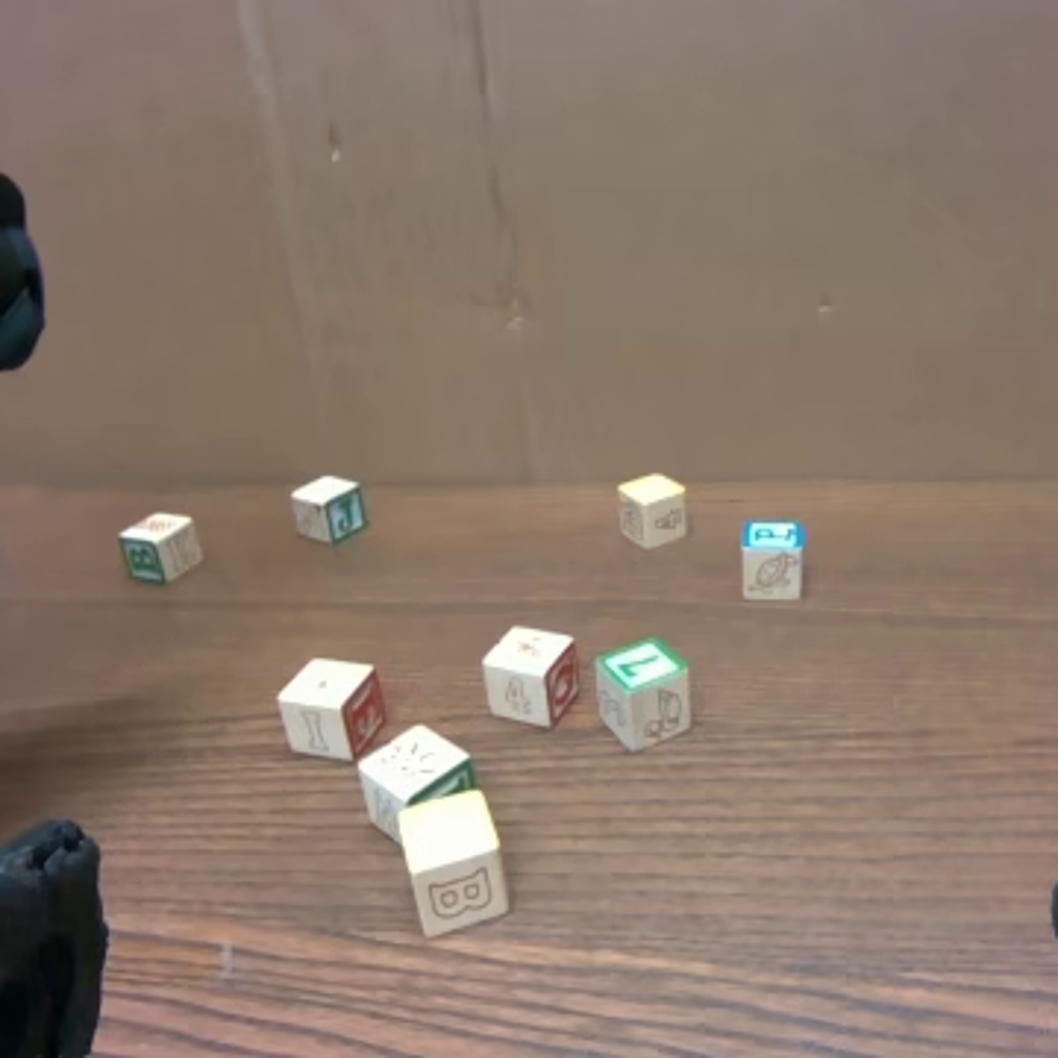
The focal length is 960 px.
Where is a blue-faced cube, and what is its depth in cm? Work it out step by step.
Pixel: (771, 539)
Opposite edges: (772, 521), (772, 598)
Size in pixels = 598 - 521 = 77 px
Real size ~ 3.9 cm
Depth = focal length * real size / size in pixels = 960 * 3.9 / 77 = 48.6 cm
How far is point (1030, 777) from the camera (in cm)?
35.9
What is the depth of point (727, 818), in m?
0.352
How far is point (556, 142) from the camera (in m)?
0.554
